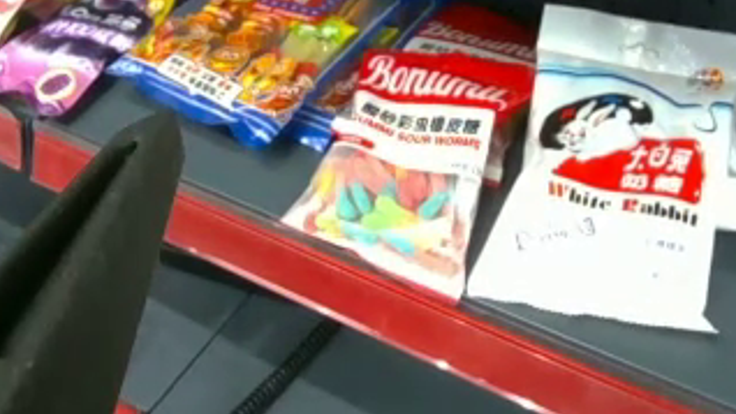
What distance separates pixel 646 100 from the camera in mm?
485

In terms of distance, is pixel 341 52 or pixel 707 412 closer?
pixel 707 412

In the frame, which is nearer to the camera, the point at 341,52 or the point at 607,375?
the point at 607,375

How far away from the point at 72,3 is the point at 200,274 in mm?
400

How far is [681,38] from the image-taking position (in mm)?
501

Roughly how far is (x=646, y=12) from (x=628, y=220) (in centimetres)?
22.8

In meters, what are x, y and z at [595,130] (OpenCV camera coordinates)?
(0.147, -0.049, 0.476)

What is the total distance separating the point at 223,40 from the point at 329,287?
0.222m

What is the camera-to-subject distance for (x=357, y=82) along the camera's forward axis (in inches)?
21.47

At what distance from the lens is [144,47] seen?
59.9cm

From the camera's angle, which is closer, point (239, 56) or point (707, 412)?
point (707, 412)

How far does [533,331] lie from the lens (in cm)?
44.1

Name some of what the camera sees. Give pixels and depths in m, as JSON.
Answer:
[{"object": "white candy bag", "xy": [623, 165], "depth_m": 0.463}]

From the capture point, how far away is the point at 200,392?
2.916ft

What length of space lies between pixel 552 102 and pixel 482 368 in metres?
0.178

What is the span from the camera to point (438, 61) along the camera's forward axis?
53.8cm

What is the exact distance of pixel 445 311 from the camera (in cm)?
46.3

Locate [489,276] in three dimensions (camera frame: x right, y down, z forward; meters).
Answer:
(0.074, 0.042, 0.456)
